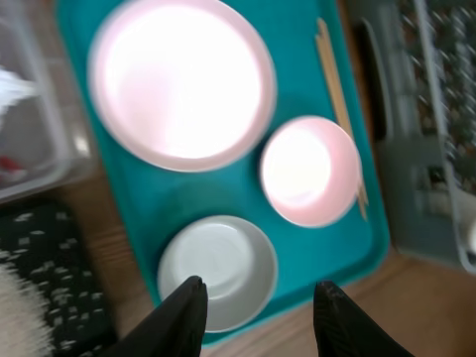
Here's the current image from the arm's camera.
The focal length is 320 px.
* **the white bowl at pixel (182, 75) side relative to gripper (left/right):** Left
* **the large teal tray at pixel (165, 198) L-R distance from jaws:** Left: 105 millimetres
* **the white bowl at pixel (182, 75) above/below tool axis (wrist cam):** Up: 19 millimetres
* **gripper advance needed to reach the white bowl at pixel (182, 75):** 292 millimetres
